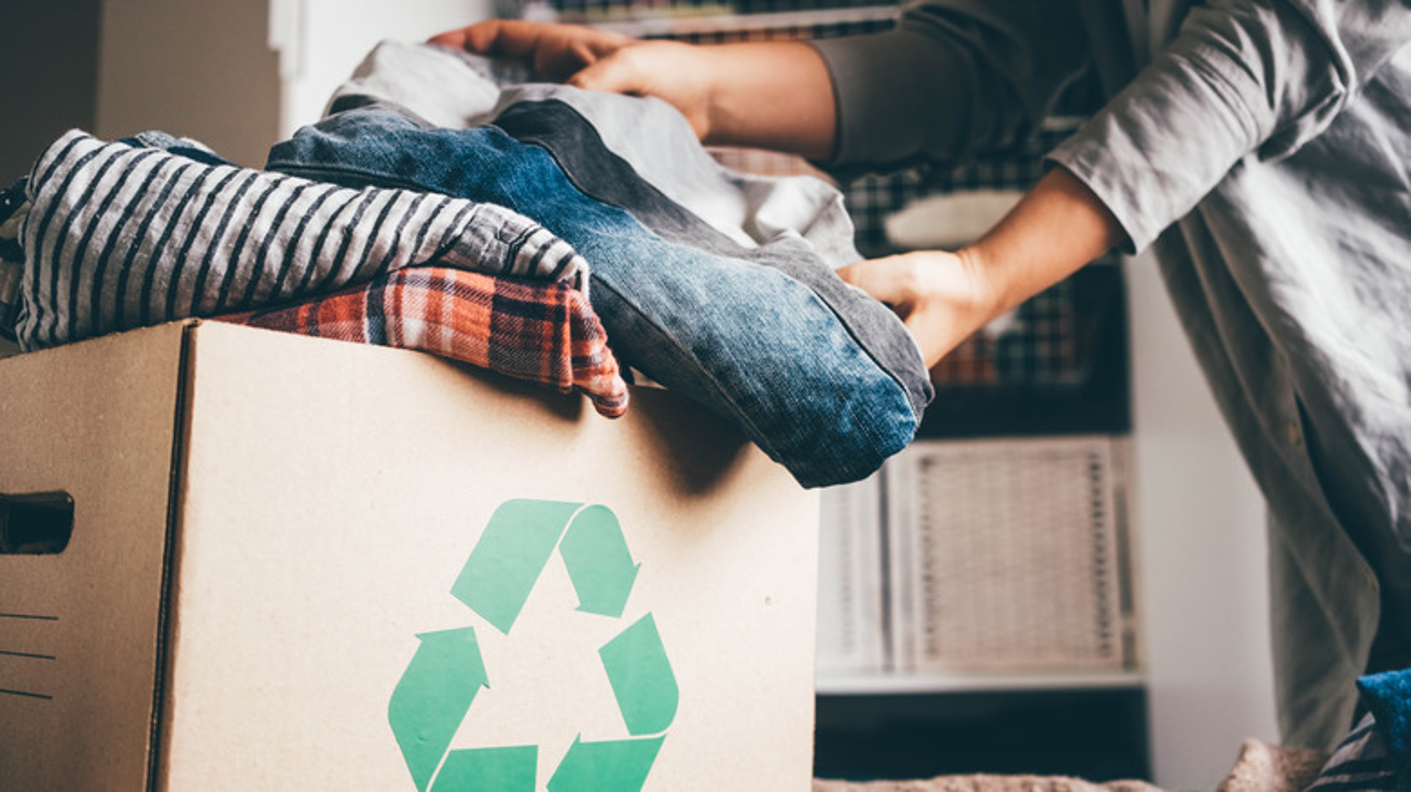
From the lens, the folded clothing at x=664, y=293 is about 782 mm away.
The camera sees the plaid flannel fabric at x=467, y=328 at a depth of 754 mm.
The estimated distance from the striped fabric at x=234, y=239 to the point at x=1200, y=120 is 598 mm.
